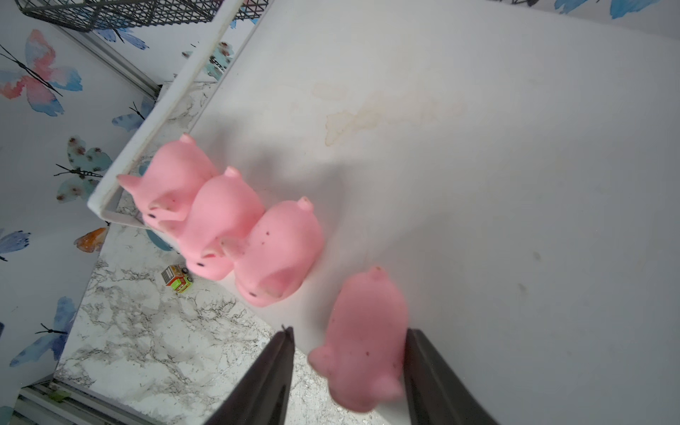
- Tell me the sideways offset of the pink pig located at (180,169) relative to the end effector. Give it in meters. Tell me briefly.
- Looks like 0.081m to the left.
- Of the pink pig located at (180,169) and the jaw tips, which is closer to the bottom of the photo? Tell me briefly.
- The jaw tips are nearer the bottom of the photo than the pink pig located at (180,169).
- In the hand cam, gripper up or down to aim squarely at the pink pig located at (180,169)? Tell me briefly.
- Should be up.
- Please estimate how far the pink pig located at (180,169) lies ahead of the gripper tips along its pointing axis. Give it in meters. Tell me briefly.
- Still 0.050m.
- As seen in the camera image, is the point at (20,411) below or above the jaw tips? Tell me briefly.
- The point at (20,411) appears below the jaw tips in the camera image.
